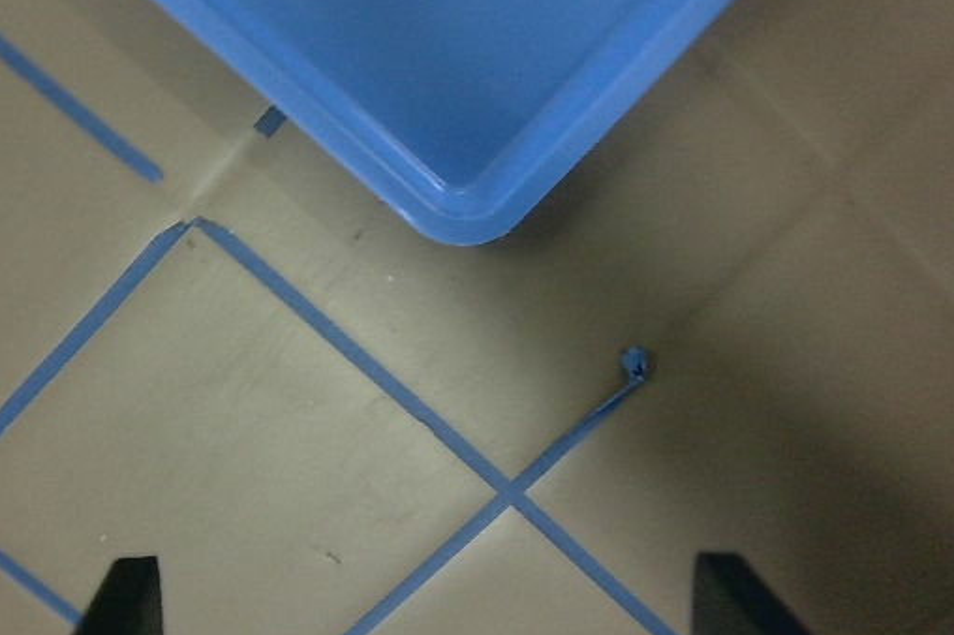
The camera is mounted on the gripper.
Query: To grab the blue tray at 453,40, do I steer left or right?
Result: For the blue tray at 453,40, it's right.
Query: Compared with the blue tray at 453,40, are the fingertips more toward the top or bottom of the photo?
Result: The fingertips are nearer the bottom of the photo than the blue tray at 453,40.
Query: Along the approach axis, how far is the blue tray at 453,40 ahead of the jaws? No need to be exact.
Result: 0.28 m.
